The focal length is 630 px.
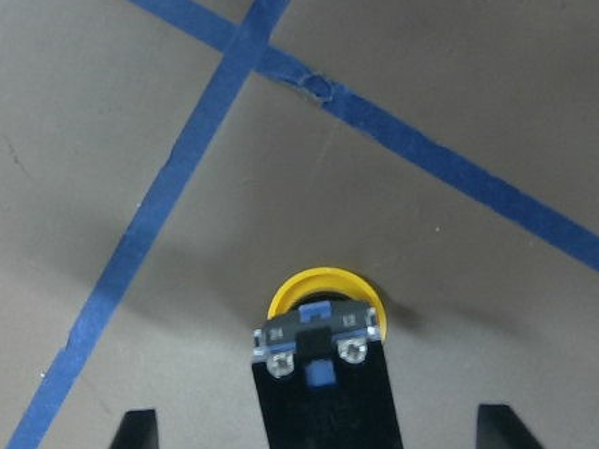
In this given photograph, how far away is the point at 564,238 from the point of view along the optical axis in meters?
0.211

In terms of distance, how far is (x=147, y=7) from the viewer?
20.3cm

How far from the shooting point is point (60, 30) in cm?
20.5

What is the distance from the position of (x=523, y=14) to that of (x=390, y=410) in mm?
133

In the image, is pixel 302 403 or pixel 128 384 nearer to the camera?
pixel 302 403

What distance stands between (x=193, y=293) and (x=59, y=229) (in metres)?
0.051

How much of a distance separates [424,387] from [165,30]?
0.483 ft

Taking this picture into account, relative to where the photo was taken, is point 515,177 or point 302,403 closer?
point 302,403

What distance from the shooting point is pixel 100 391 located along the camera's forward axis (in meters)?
0.220

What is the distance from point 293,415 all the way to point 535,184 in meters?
0.117

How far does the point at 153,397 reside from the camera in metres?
0.220

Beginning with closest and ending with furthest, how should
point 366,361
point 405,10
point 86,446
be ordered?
point 366,361, point 405,10, point 86,446

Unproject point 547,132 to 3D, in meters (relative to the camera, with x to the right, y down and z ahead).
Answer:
(0.080, -0.030, 0.206)

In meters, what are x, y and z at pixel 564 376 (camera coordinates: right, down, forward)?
(0.088, 0.050, 0.216)

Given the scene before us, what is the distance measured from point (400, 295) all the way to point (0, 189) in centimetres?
14.1

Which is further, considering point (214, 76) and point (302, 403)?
point (214, 76)

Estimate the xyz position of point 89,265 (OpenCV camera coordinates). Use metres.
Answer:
(-0.072, 0.014, 0.214)

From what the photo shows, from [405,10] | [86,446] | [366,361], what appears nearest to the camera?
[366,361]

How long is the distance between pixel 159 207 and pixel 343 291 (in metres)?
0.068

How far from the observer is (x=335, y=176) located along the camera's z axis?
209mm

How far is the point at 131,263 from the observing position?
0.214 meters

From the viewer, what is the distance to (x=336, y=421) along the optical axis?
142 millimetres

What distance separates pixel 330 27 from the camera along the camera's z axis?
0.667ft
